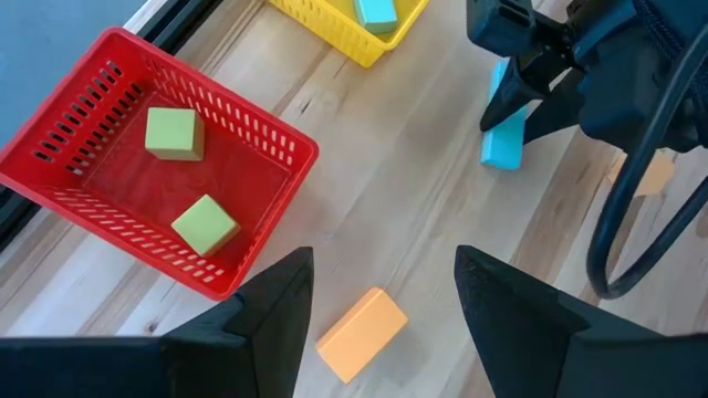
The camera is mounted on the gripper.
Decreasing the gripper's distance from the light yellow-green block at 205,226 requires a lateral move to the left.
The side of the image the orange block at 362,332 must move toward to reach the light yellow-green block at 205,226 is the left.
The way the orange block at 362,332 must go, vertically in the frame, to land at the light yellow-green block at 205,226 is up.
